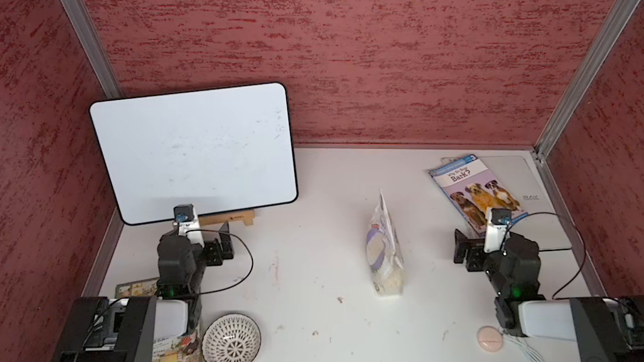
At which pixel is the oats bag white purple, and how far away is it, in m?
(385, 263), 0.868 m
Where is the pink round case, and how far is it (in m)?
(490, 338), 0.872 m
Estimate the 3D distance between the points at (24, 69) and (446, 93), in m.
0.952
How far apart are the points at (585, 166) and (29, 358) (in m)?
1.323
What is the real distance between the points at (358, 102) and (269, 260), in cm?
48.6
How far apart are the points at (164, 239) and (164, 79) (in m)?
0.529
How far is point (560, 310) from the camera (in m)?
0.593
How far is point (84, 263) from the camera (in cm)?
100.0
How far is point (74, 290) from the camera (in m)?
0.961
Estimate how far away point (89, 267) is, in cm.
102.8
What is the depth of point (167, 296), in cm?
74.1
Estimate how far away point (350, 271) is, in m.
0.974
